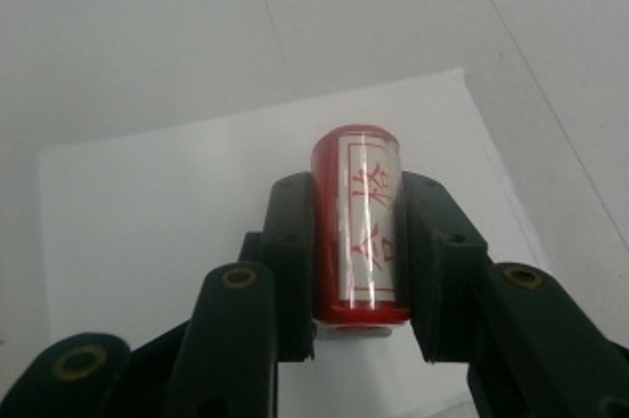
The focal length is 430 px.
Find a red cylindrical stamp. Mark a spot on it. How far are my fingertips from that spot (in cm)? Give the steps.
Where the fingertips would meet: pixel (350, 209), depth ≈ 11.2 cm
Red cylindrical stamp: pixel (359, 263), depth ≈ 8.5 cm
Forward = object depth - fingertip depth = 8.5 - 11.2 = -2.7 cm
Right of the fingertips ≈ 0.0 cm
Down from the fingertips ≈ 0.9 cm
Total distance = √(forward² + right² + down²) = √((-2.7)² + 0.0² + 0.9²) = 2.8 cm
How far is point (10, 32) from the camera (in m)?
0.162
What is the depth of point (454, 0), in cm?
18.0
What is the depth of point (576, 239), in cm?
14.5
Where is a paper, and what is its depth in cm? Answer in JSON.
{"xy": [156, 196], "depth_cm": 14.2}
